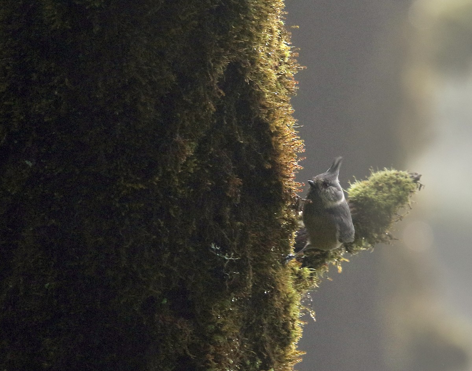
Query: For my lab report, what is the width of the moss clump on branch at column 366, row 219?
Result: Around 6.6 cm.
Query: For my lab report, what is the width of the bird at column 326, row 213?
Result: Around 4.4 cm.
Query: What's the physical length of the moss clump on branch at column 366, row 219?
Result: Around 16.2 cm.
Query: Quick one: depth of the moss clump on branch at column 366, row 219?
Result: Around 66.7 cm.
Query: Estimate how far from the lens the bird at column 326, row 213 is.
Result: Around 59.0 cm.
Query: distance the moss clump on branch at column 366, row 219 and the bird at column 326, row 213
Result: Around 9.3 cm.
